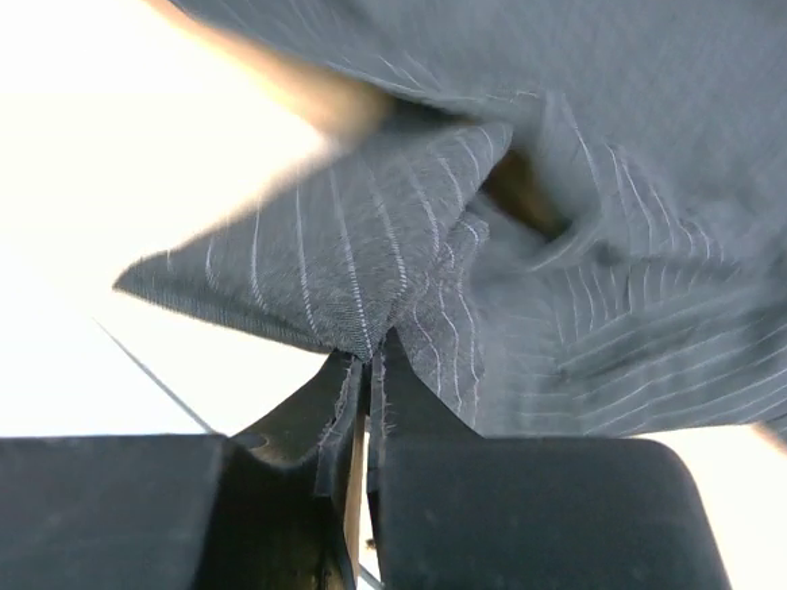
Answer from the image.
### Left or right: which way must the jaws travel to line up with the cloth at column 651, row 69?
right

### How much more must the gripper move forward for its fingers to be level with the cloth at column 651, row 69 in cm?
24

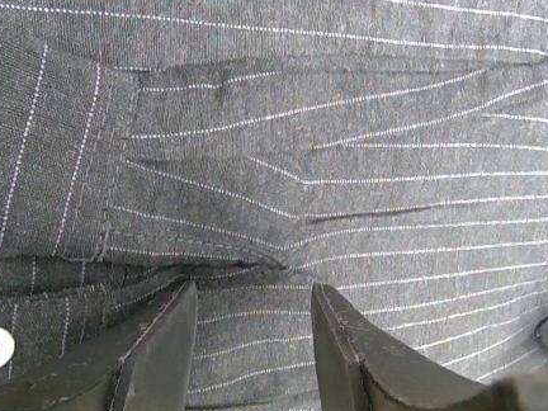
### Left or right: which way must the jaws travel to line up with the cloth at column 415, row 118?
right

### How much more must the gripper move forward for its fingers to be level with the cloth at column 415, row 118 in cm?
6

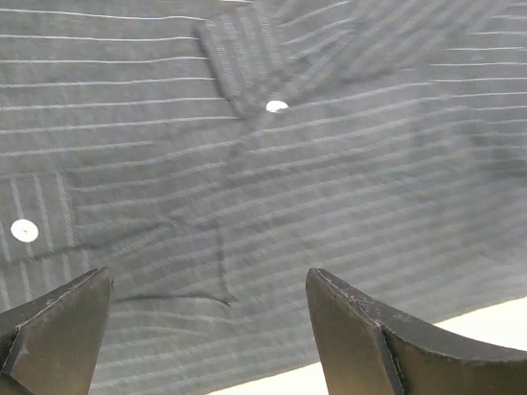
### Left or right: which way must the jaws travel to line up with the cloth at column 110, row 124?
left

### How much more must the gripper move forward for its fingers to be level with the cloth at column 110, row 124 in cm?
11

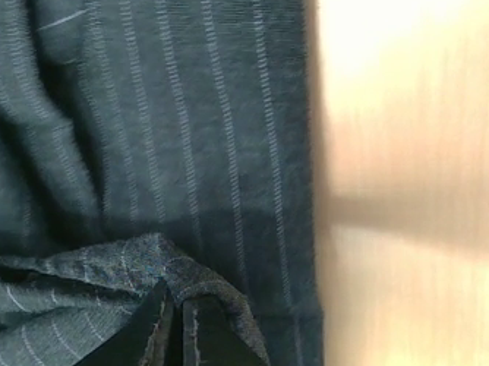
### Left or right: which way must the jaws travel to line up with the cloth at column 27, row 69?
left

### How much more must the gripper move forward for its fingers to be level with the cloth at column 27, row 69 in cm?
5

